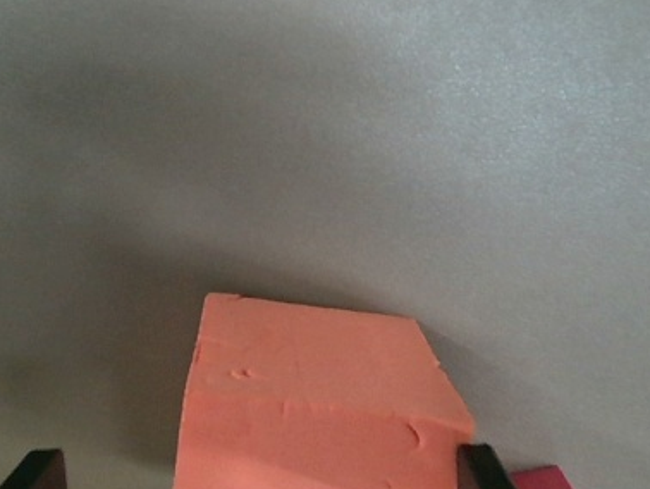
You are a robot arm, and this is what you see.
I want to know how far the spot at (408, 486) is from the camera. About 0.145 m.
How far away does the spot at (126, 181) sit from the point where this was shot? About 0.185 m.
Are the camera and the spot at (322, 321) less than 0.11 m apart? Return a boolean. False
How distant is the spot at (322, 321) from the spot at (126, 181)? About 0.067 m.
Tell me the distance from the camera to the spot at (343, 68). About 0.177 m.
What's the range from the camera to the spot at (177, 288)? About 0.193 m.
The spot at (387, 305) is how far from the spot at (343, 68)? About 0.069 m.
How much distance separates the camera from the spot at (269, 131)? About 0.181 m.
